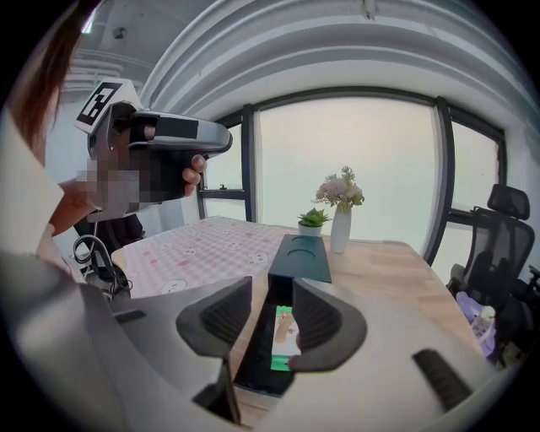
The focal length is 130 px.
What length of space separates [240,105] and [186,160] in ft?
4.53

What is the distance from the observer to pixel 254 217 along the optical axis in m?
1.33

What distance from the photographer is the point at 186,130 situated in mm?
90

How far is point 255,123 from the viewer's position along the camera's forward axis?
3.590 ft

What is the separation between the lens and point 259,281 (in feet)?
1.17

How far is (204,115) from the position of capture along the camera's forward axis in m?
1.09

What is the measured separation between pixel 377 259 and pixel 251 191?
43.99 inches

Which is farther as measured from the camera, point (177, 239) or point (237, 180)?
point (237, 180)

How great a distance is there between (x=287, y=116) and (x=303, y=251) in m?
1.18

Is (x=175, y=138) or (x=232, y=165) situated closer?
(x=175, y=138)

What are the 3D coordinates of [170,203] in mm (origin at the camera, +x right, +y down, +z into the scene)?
(-1577, -190, 1667)

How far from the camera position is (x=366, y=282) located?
0.31 meters

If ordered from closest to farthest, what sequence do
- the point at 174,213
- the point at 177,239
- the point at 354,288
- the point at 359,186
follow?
the point at 354,288, the point at 177,239, the point at 359,186, the point at 174,213

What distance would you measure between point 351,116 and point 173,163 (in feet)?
3.93

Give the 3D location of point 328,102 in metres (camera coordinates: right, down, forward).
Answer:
(0.466, -0.932, 0.789)

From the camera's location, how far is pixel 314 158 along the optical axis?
3.213 feet

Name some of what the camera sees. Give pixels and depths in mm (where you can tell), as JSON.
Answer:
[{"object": "package", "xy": [286, 325], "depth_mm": 202}, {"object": "container", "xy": [251, 359]}]

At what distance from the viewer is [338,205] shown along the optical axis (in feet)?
1.50
